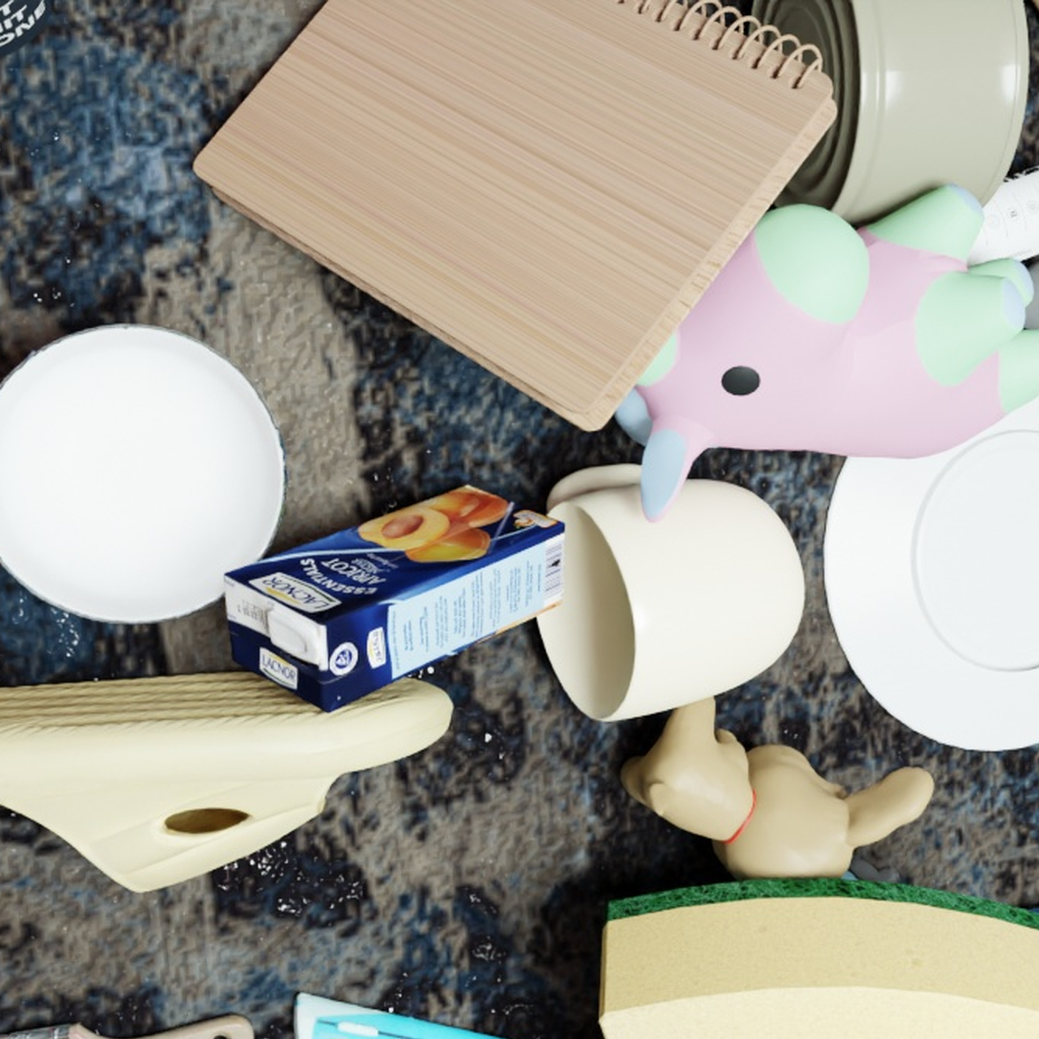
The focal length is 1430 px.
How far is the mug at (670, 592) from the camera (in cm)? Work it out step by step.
Opposite edges: (536, 619), (802, 619)
Actual size ≈ 11.8 cm
Apparent size = 802 - 536 = 266 px
Distance from the camera = focal length * actual size / apparent size = 1430 * 11.8 / 266 = 63.4 cm
